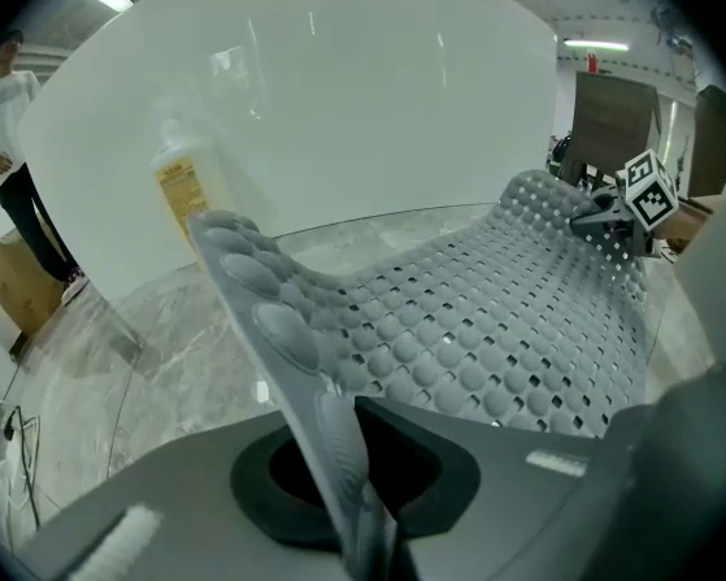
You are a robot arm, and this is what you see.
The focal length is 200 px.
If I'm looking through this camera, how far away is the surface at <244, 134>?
Approximately 24.2 centimetres

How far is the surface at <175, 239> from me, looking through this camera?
Approximately 29.7 centimetres

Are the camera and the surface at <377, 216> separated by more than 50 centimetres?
Nope

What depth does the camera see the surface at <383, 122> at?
Approximately 29.6 centimetres

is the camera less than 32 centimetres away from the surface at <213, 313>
Yep

